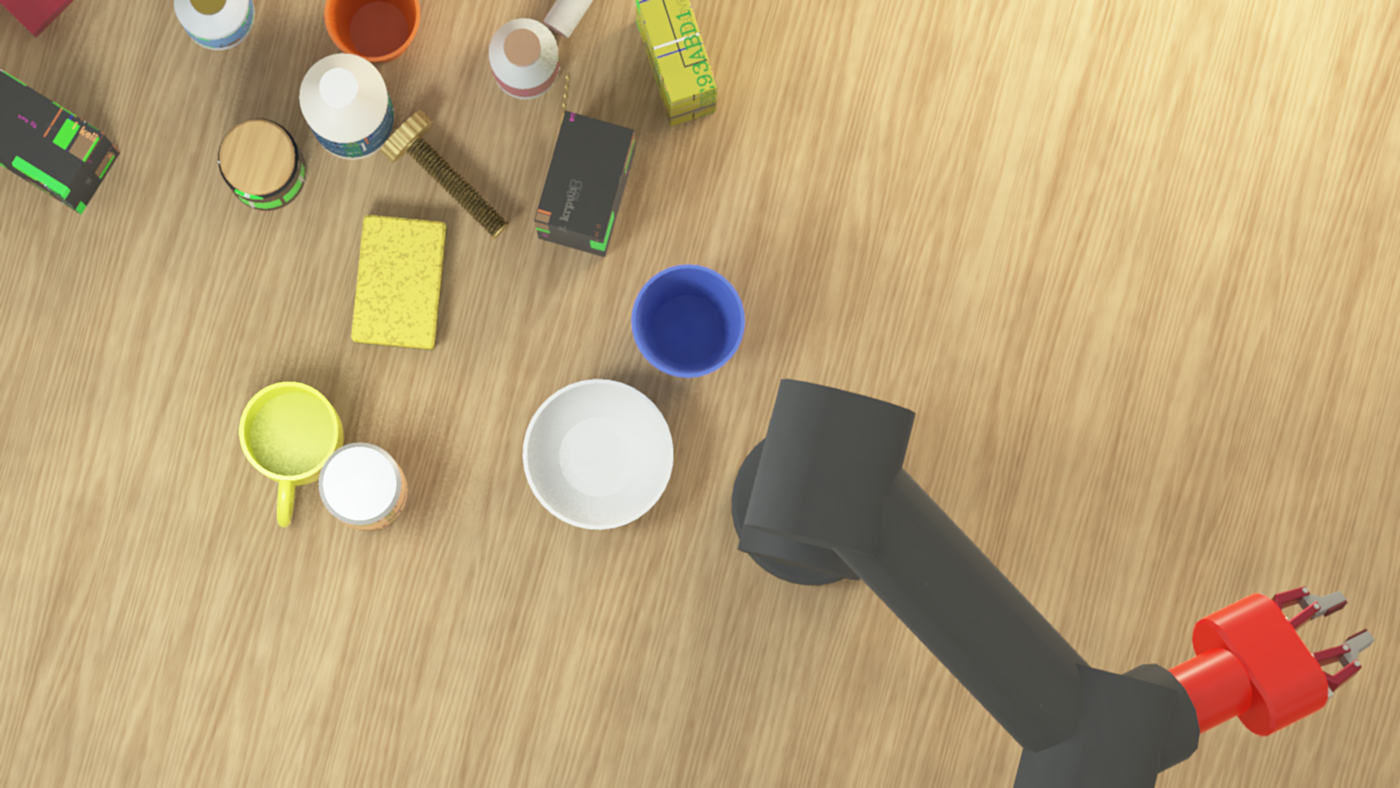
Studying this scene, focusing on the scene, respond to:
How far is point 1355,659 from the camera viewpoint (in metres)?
4.609

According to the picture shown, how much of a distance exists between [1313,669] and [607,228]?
70.5 centimetres

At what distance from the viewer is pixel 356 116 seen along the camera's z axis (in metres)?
4.840

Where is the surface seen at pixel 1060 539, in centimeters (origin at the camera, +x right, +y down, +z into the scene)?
(29.5, 11.9, 500.2)

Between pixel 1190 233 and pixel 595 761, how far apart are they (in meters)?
0.653

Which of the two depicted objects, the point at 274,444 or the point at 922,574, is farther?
the point at 274,444

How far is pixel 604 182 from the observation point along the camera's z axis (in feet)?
15.918

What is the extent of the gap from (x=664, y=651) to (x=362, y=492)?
0.298 metres

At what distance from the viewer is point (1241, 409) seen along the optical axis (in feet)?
16.434

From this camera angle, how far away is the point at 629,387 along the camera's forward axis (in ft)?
16.278

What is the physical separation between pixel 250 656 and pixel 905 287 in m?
0.616

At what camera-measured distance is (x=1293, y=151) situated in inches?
197.76

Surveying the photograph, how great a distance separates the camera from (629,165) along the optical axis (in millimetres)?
4978

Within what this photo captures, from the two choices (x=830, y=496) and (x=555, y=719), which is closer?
(x=830, y=496)

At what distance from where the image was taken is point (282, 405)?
5.001 metres

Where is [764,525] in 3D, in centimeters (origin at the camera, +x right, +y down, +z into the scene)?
(4.6, 9.5, 439.2)
